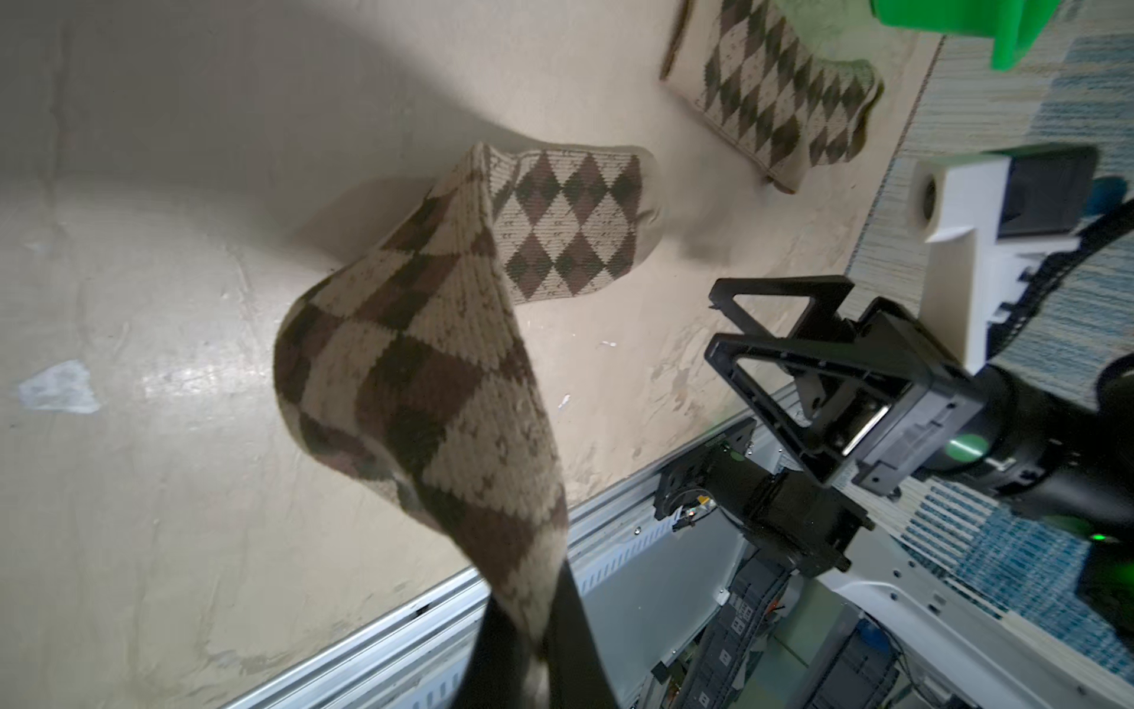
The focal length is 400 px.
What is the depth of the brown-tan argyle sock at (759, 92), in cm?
27.0
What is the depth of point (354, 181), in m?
0.145
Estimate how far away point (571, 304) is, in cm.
23.6
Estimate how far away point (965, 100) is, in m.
0.486
